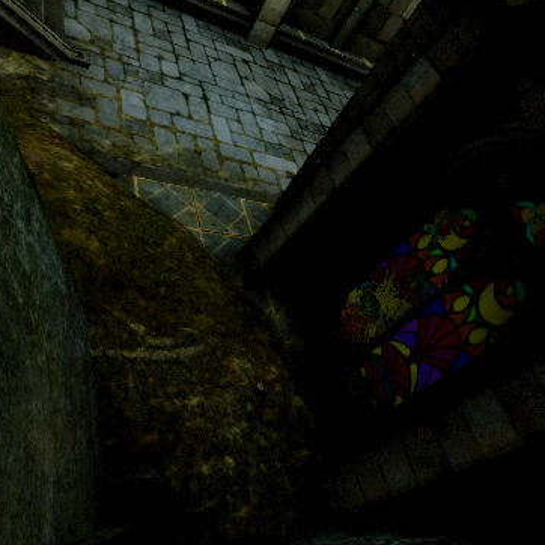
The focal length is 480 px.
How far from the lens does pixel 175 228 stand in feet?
25.6

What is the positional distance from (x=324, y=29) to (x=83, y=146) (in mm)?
11146

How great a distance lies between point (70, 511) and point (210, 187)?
24.2ft

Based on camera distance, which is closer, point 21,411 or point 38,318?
point 21,411

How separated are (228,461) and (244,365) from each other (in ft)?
4.34

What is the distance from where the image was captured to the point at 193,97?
1127cm

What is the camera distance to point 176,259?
23.4ft

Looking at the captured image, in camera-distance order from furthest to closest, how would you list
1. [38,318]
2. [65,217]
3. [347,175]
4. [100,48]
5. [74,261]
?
[100,48] > [347,175] > [65,217] > [74,261] > [38,318]

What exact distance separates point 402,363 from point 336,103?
31.4 feet

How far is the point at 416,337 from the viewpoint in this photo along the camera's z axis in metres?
9.53

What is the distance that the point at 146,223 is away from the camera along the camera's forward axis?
7.30m

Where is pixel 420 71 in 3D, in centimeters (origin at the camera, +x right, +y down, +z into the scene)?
(173, -239, 582)

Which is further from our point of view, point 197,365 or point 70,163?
point 70,163

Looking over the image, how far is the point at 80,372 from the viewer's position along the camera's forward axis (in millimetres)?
3706

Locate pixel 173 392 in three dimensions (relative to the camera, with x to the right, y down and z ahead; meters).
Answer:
(-1.19, 1.41, 5.65)

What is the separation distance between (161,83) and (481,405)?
9.65m

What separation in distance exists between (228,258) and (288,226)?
1.39m

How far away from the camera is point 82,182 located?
690 cm

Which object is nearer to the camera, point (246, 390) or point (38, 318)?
point (38, 318)

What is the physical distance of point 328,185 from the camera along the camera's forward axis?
674 cm

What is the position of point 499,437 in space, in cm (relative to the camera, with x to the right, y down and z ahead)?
(192, 140, 425)

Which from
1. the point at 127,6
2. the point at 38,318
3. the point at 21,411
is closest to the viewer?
the point at 21,411

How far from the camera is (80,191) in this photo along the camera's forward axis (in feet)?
21.8
